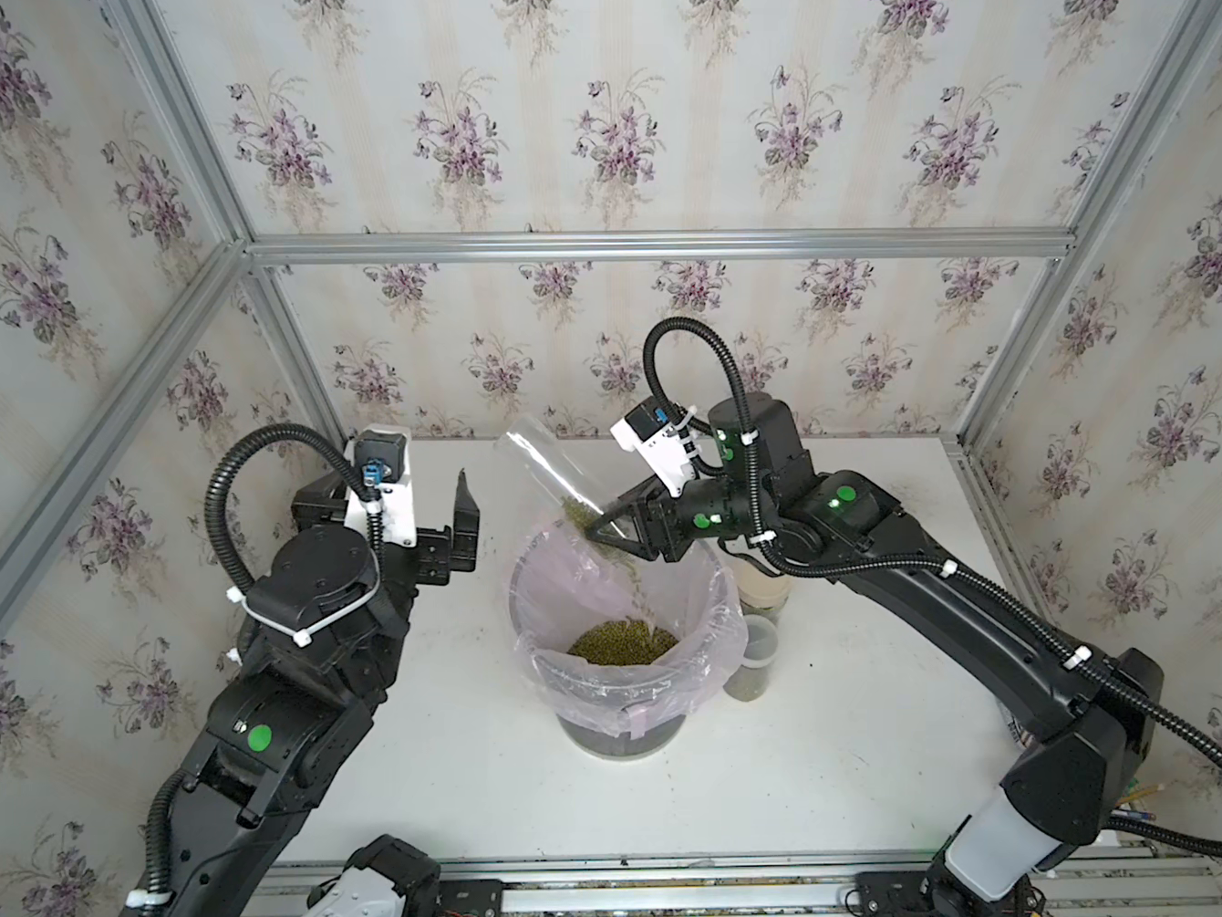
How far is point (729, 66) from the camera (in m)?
0.83
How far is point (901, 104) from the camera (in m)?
0.86
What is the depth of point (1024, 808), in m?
0.49
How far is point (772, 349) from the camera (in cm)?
114.9
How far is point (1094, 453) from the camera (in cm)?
99.2
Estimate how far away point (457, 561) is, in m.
0.57
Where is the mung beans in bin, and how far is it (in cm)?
(627, 641), 93.0 cm
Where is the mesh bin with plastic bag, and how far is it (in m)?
(567, 582), 0.828 m
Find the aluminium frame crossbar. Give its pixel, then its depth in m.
(894, 241), 0.971 m
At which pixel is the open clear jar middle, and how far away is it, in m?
(761, 633), 0.878 m
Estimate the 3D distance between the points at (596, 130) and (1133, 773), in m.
0.90
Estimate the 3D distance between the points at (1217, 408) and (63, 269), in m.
1.28
